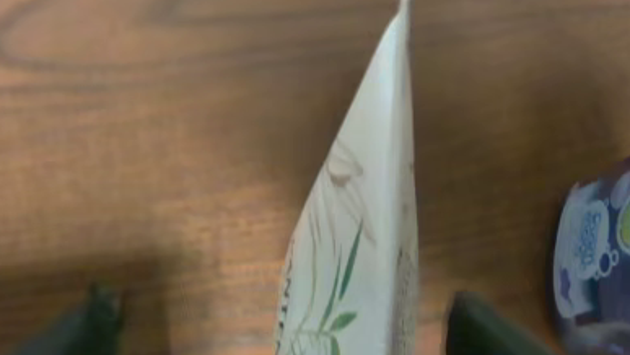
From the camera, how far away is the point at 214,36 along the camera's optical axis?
0.992 feet

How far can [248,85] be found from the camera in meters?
0.293

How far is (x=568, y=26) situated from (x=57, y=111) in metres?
0.294

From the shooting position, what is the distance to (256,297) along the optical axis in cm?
26.3

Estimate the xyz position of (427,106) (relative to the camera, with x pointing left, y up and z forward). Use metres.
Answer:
(-0.060, 0.039, 0.288)

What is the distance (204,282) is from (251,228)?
35 mm

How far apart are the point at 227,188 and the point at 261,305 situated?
62 millimetres

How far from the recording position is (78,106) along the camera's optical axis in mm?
292

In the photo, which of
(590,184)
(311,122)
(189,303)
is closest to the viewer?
(590,184)

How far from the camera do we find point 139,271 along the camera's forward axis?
26.6 cm

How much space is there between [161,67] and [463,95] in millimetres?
170

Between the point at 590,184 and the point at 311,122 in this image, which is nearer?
the point at 590,184

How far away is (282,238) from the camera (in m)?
0.270

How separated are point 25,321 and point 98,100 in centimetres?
12.3

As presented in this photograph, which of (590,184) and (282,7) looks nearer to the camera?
(590,184)

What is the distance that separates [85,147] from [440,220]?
7.63 inches

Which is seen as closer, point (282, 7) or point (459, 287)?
point (459, 287)

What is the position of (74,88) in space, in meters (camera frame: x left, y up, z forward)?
(0.140, 0.051, 0.294)

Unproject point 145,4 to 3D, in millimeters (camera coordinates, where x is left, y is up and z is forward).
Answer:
(103, 106, 309)

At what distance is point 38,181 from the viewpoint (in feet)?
0.918

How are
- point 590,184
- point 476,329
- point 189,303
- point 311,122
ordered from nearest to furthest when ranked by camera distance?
1. point 476,329
2. point 590,184
3. point 189,303
4. point 311,122

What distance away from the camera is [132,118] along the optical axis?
0.289 m

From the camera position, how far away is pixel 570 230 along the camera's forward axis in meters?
0.243
